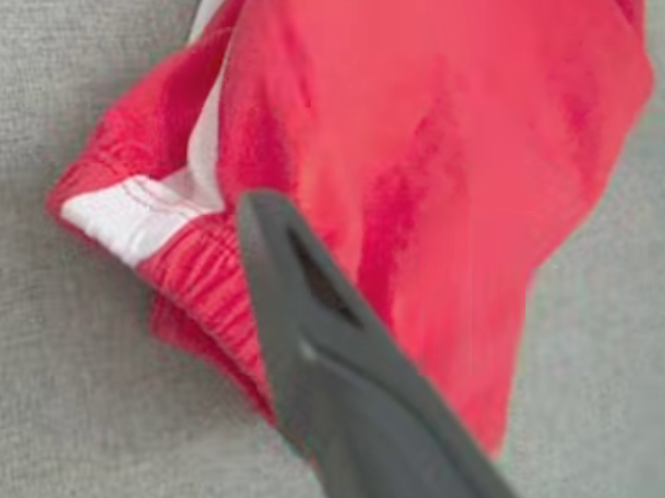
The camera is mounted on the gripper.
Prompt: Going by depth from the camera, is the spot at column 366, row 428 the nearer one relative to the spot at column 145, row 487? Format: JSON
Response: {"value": true}

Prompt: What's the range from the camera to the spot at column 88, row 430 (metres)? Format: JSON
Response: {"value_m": 0.198}

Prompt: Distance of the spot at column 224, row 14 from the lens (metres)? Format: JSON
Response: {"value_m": 0.234}

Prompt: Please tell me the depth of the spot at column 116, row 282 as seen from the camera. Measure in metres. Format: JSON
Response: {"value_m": 0.206}

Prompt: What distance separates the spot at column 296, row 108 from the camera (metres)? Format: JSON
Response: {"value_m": 0.204}

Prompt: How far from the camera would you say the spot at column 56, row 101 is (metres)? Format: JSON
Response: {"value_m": 0.197}

